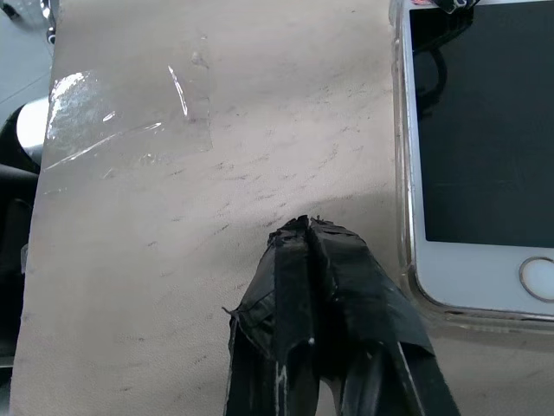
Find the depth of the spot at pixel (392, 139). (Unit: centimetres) 11 cm
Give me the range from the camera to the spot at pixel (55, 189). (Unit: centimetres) 13 cm
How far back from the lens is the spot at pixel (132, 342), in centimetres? 10 cm
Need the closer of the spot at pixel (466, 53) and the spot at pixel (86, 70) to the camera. The spot at pixel (466, 53)
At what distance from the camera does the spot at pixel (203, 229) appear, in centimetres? 11 cm
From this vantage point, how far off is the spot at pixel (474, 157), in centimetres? 10 cm
